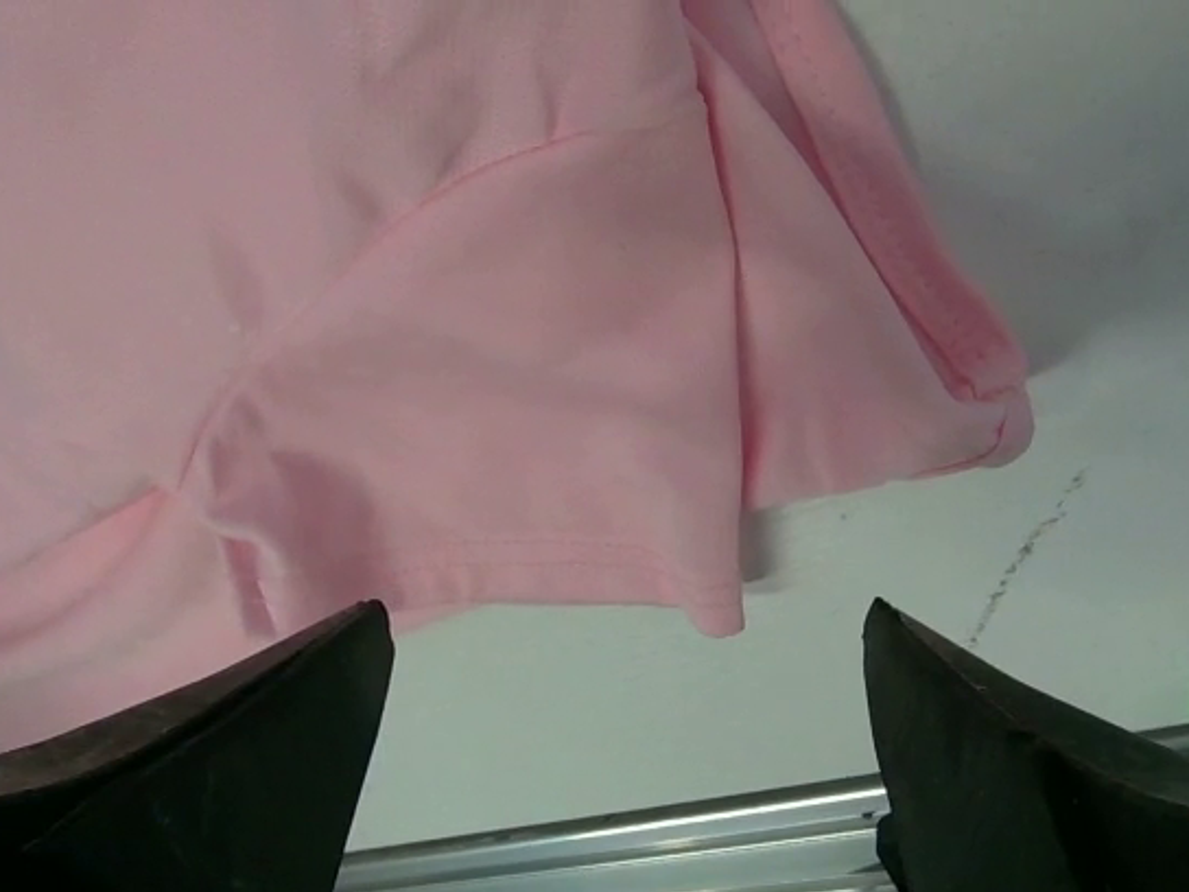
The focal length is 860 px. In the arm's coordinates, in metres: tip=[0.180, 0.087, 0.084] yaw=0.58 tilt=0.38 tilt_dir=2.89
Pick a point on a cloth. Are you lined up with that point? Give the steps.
Cloth: pixel (433, 307)
Going straight down, the gripper lands at: (717, 422)
Error right in the picture ≈ -0.072 m
Error up in the picture ≈ 0.023 m
Picture right, in the arm's axes = (cos(yaw), sin(yaw)) = (cos(0.58), sin(0.58)) = (0.836, 0.548)
Picture up, in the arm's axes = (-sin(yaw), cos(yaw)) = (-0.548, 0.836)
Move = error right × picture right + error up × picture up = -0.072 × (0.836, 0.548) + 0.023 × (-0.548, 0.836) = (-0.073, -0.020) m
Goal = tip + move = (0.180, 0.087) + (-0.073, -0.020) = (0.107, 0.067) m
Length of the move = √((-0.073)² + (-0.020)²) = 0.076 m
Lined up (within 0.02 m)? 0.076 ≥ 0.02, so no
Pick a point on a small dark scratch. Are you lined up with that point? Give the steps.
Small dark scratch: pixel (1041, 530)
Going straight down, the gripper lands at: (717, 422)
Error right in the picture ≈ 0.080 m
Error up in the picture ≈ -0.020 m
Picture right, in the arm's axes = (cos(yaw), sin(yaw)) = (cos(0.58), sin(0.58)) = (0.836, 0.548)
Picture up, in the arm's axes = (-sin(yaw), cos(yaw)) = (-0.548, 0.836)
Move = error right × picture right + error up × picture up = 0.080 × (0.836, 0.548) + (-0.020) × (-0.548, 0.836) = (0.078, 0.027) m
Goal = tip + move = (0.180, 0.087) + (0.078, 0.027) = (0.258, 0.114) m
Length of the move = √(0.078² + 0.027²) = 0.083 m
Lined up (within 0.02 m)? 0.083 ≥ 0.02, so no
